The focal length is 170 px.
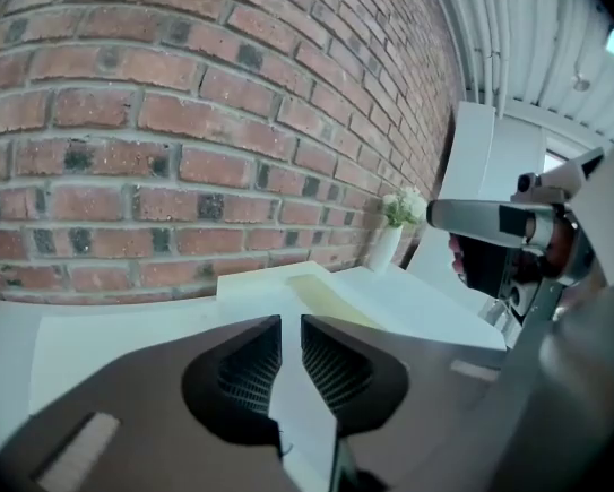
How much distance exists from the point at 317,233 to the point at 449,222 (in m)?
0.314

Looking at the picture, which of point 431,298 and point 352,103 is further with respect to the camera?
point 431,298

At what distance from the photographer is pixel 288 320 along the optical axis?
29.0cm

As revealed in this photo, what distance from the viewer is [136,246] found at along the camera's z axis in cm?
17.4

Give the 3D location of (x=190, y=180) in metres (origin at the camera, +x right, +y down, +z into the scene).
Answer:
(-0.157, -0.088, 0.190)

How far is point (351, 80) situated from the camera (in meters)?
0.266

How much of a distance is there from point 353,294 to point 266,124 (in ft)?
1.125

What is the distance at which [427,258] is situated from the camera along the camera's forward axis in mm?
1078

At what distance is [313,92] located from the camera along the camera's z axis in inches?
9.27

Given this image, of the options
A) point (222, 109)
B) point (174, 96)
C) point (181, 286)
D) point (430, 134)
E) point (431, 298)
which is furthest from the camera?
point (430, 134)

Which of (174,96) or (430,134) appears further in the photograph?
(430,134)

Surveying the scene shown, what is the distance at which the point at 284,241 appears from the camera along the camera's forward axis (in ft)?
1.170

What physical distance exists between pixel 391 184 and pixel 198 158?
0.614m

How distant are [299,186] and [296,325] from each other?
257 mm

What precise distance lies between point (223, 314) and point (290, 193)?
24.6 cm

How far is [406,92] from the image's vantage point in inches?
15.76

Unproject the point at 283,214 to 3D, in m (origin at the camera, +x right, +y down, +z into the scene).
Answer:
(-0.046, -0.061, 0.322)

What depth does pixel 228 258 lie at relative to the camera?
0.287m

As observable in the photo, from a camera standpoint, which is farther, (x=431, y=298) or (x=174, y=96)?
(x=431, y=298)

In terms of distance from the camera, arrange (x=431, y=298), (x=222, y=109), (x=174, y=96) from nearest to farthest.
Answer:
(x=174, y=96), (x=222, y=109), (x=431, y=298)

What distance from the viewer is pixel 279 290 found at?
13.06 inches

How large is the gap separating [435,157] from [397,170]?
2.058 feet

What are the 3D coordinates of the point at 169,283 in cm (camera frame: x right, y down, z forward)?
(-22.6, 6.6, 23.0)
